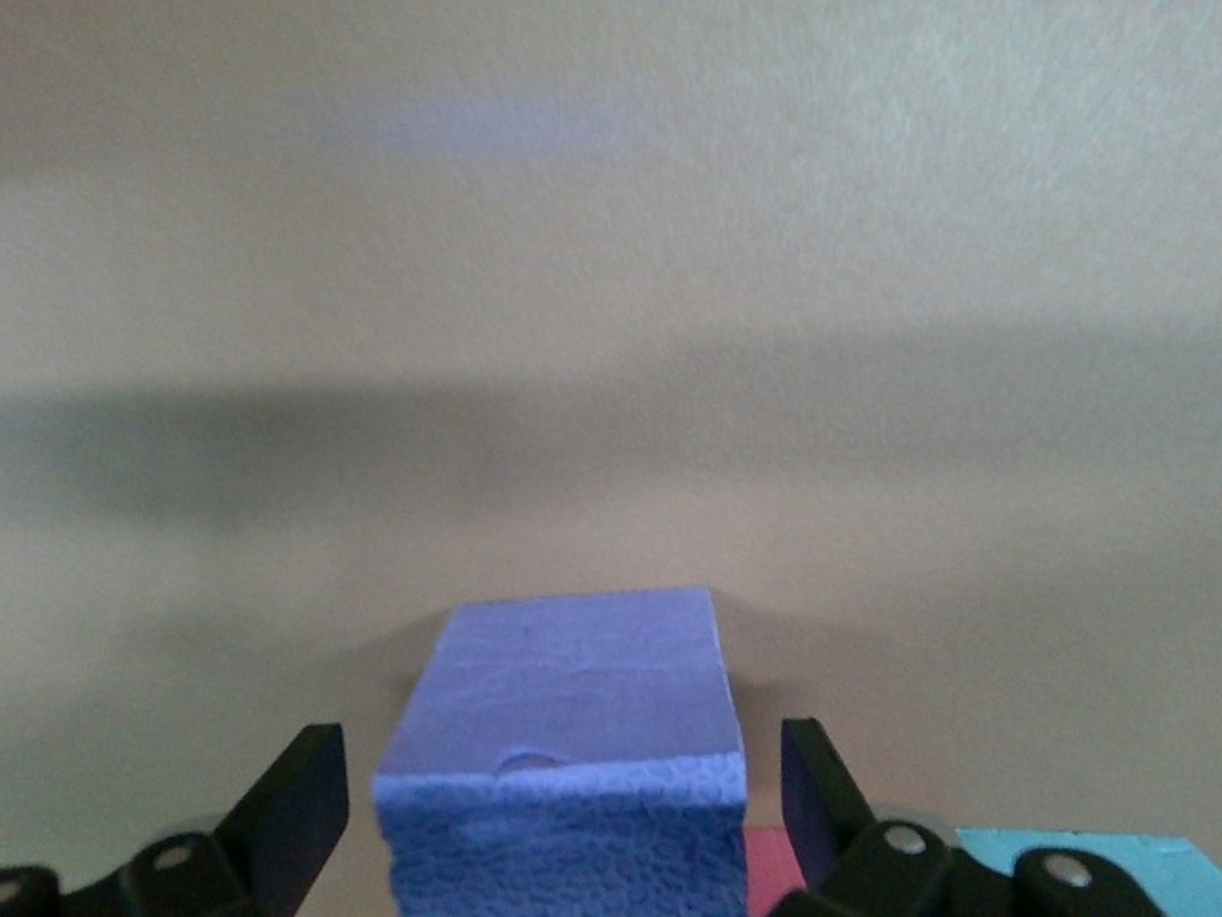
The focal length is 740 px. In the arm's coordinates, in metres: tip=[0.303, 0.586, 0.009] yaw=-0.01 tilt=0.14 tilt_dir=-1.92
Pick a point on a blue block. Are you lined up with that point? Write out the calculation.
Blue block: at (562, 774)
Where the gripper would land: (566, 730)
Error right in the picture ≈ 0.005 m
Error up in the picture ≈ 0.025 m (measured in the arm's xy plane; from this camera angle, the point appears below the landing spot)
Picture right, in the arm's axes = (cos(yaw), sin(yaw)) = (cos(-0.01), sin(-0.01)) = (1.000, -0.010)
Picture up, in the arm's axes = (-sin(yaw), cos(yaw)) = (0.010, 1.000)
Move = error right · picture right + error up · picture up = 0.005 · (1.000, -0.010) + 0.025 · (0.010, 1.000) = (0.005, 0.025) m
New position = tip + move = (0.303, 0.586) + (0.005, 0.025) = (0.308, 0.611) m
Distance to move = √(0.005² + 0.025²) = 0.025 m
Lined up (within 0.02 m)? 0.025 ≥ 0.02, so no
